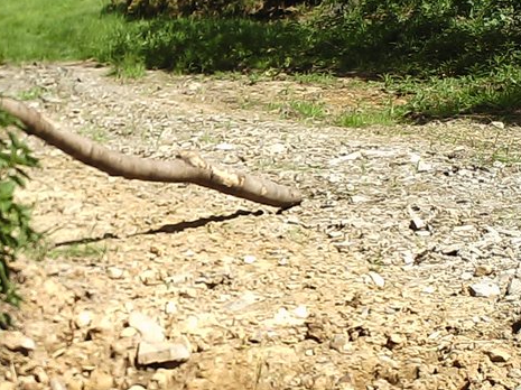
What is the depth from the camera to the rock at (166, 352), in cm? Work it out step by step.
Edge pixels: (135, 355), (190, 353)
Physical size across the line of sight: about 27.7 cm
Apparent size = sqrt((190 - 135)^2 + (355 - 353)^2) = 55 px
Focal length: about 1300 px
Depth = focal length * physical size / apparent size = 1300 * 27.7 / 55 = 654.7 cm
